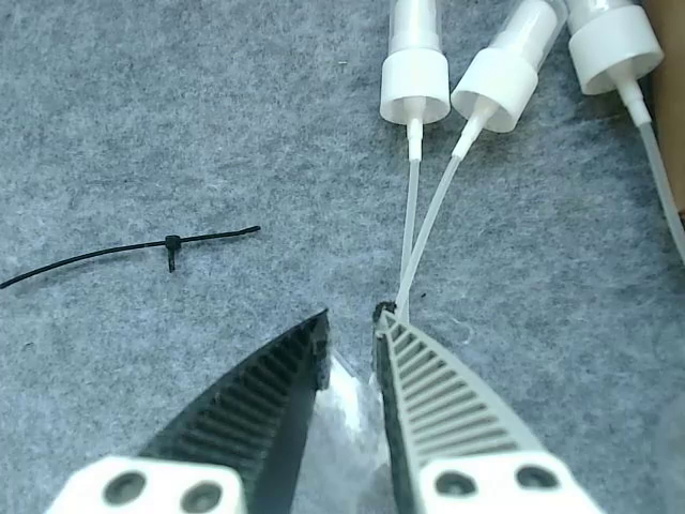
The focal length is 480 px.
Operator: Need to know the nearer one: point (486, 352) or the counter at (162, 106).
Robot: point (486, 352)
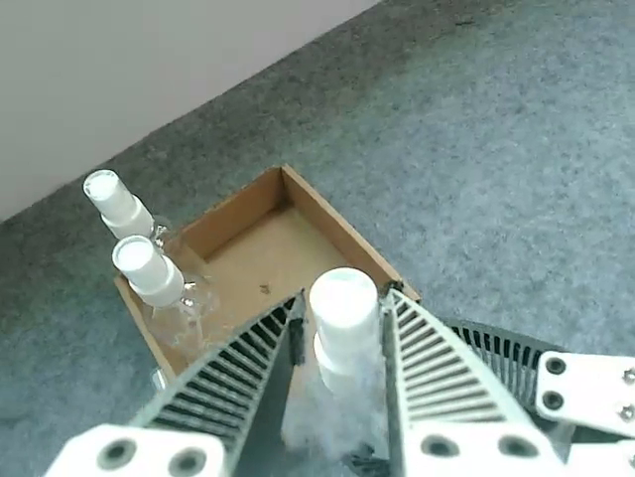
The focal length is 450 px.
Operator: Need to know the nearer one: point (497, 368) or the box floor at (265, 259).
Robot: point (497, 368)
